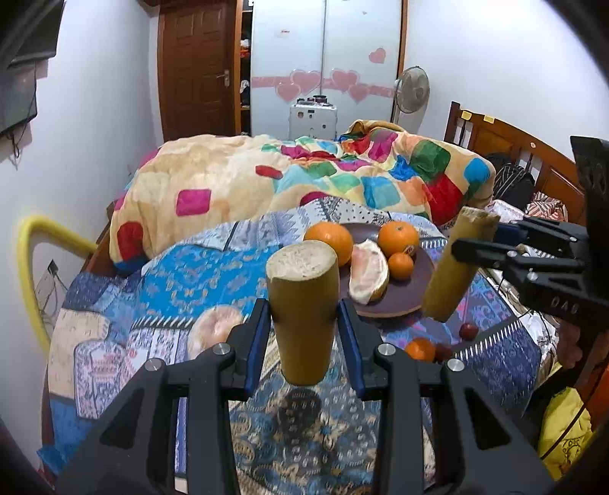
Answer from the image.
Tell me how much more distant the colourful blanket at pixel (304, 179) is than the red fruit at pixel (467, 331). Give it in cm. No need to be exact.
35 centimetres
Would you say the pink peeled pomelo chunk at pixel (214, 327) lies more than 54 centimetres from where the camera is? Reply YES or NO.
NO
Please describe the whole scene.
This is a bedroom with a bed covered in patterned cloth and a colourful blanket. Fruit sits on and around a plate on the bed, and black gripper jaws reach in from the front, with another gripper on the right. Behind the bed are a wooden door, a pale wardrobe with heart decorations and a fan.
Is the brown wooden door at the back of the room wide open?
No, the door is closed.
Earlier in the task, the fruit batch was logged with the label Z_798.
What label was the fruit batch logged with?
Z_798
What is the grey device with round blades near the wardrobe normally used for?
Blowing air to cool people
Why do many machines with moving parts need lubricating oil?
Oil reduces friction and wear between the parts that rub together.
